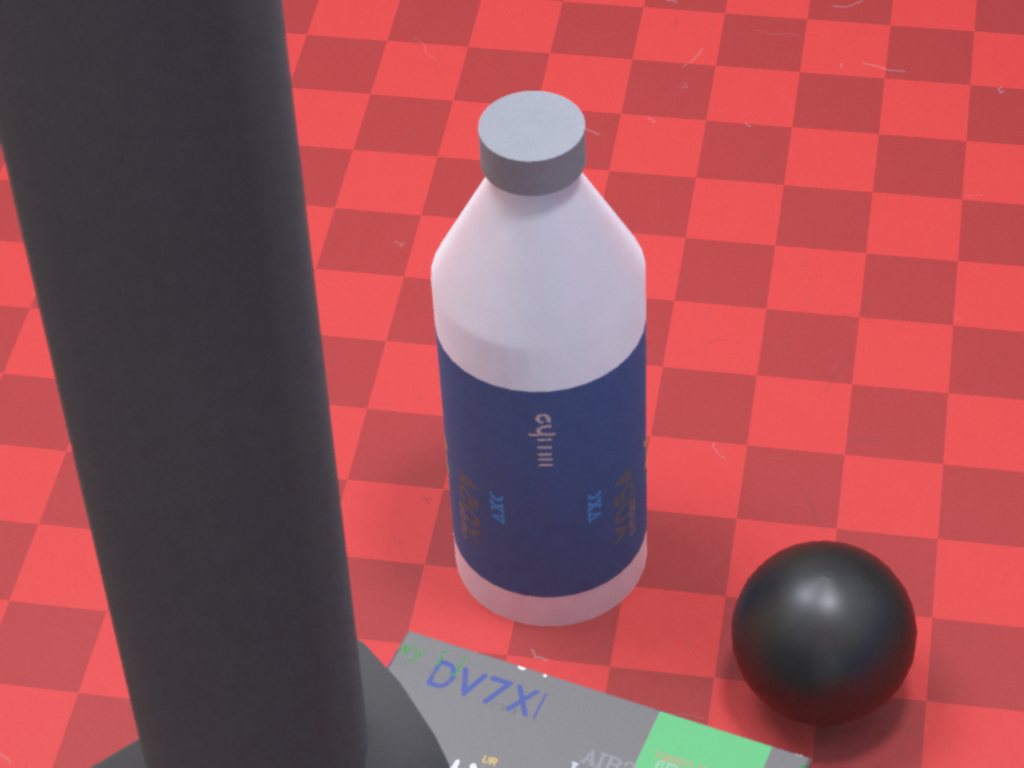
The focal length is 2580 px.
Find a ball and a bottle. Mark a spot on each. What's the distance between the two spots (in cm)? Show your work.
Ball: at (824, 633), depth ~ 76.5 cm
Bottle: at (543, 375), depth ~ 75.0 cm
Offset across the image ~ 11.3 cm
Depth offset = 76.5 - 75.0 = 1.5 cm
Distance = sqrt(offset across the image**2 + depth offset**2) = sqrt(11.3**2 + 1.5**2) = 11.4 cm
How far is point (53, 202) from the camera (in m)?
0.421
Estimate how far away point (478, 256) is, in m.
0.740
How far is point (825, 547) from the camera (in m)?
0.784
